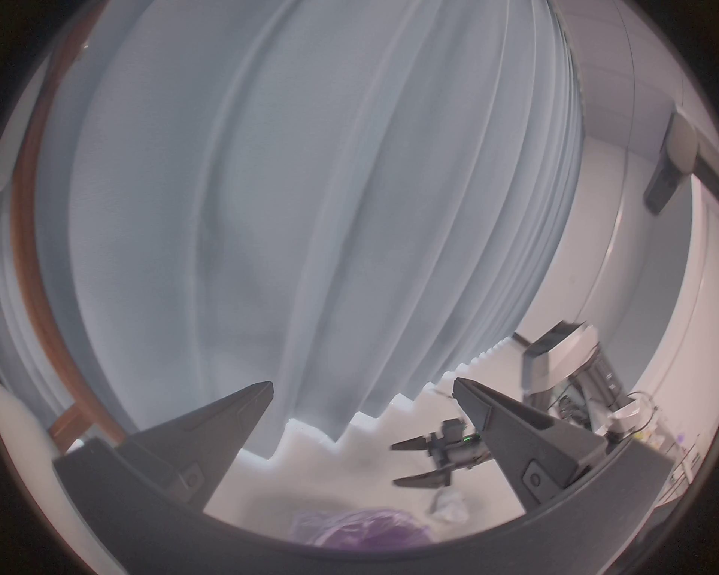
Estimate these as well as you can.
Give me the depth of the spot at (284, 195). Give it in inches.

About 6.9 in

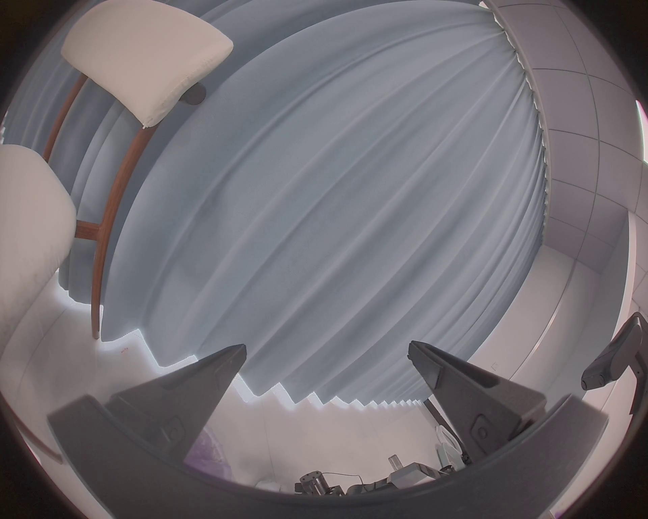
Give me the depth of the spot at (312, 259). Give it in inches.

About 16.7 in

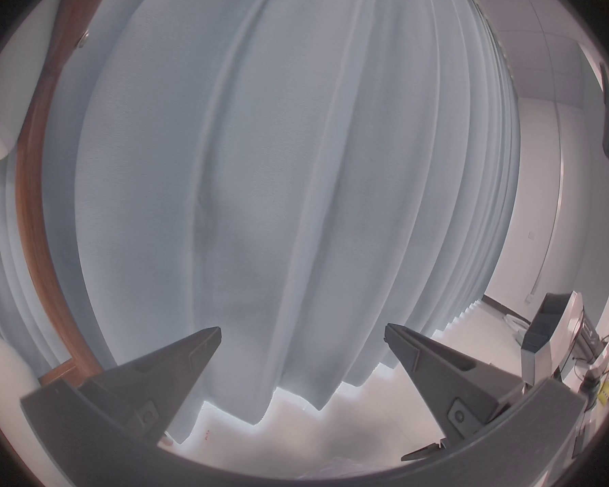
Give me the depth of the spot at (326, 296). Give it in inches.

About 13.7 in

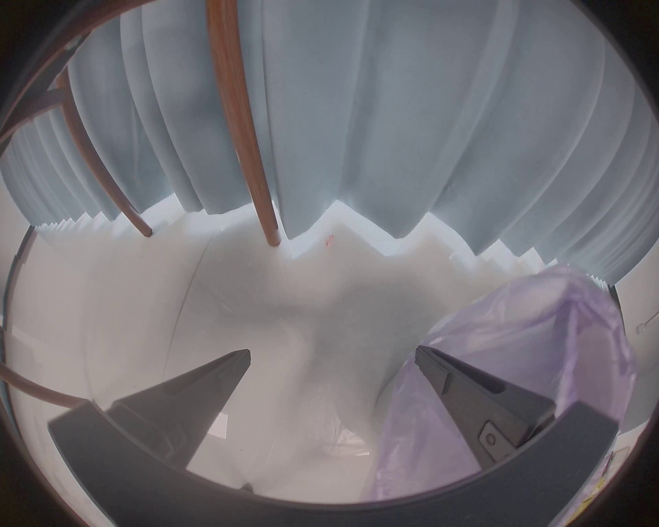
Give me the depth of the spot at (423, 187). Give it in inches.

About 9.0 in

